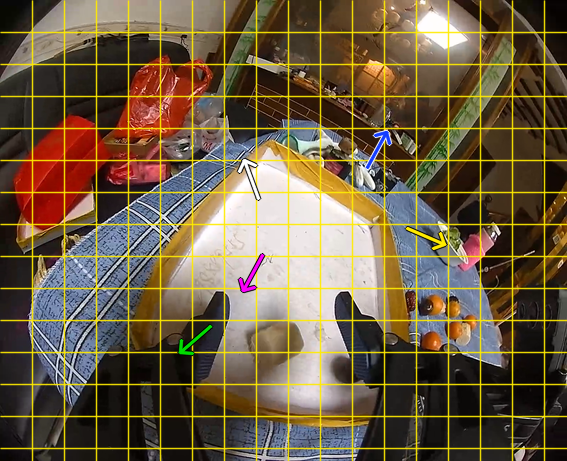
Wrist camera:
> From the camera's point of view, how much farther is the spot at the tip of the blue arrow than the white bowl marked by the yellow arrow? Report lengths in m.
0.68m
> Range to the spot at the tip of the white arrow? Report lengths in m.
0.24m
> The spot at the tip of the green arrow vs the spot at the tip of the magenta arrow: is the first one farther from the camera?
No
